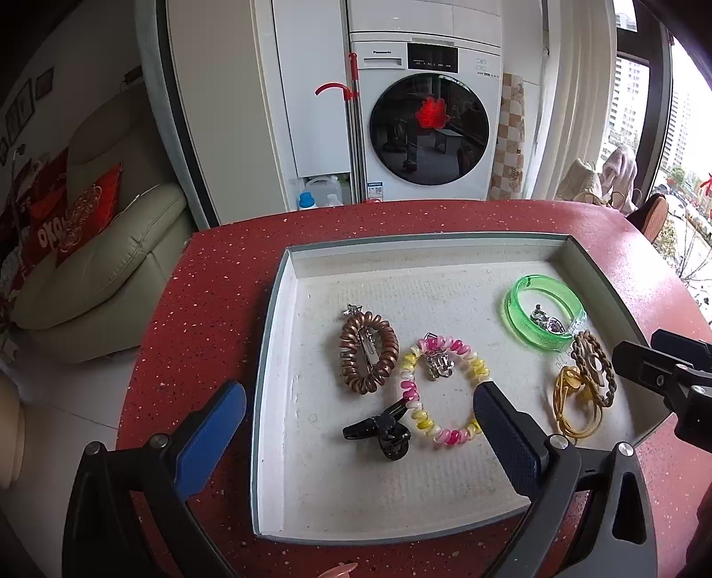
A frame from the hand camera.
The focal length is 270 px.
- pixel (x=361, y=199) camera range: 102.5 cm
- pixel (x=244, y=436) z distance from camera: 15.7 cm
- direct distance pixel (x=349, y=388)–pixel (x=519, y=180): 138.1 cm
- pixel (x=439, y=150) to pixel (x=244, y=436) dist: 116.2 cm
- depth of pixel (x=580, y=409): 13.9 cm
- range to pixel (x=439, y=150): 97.2 cm
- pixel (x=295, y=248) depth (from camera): 22.5 cm
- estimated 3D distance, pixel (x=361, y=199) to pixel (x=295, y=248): 88.0 cm
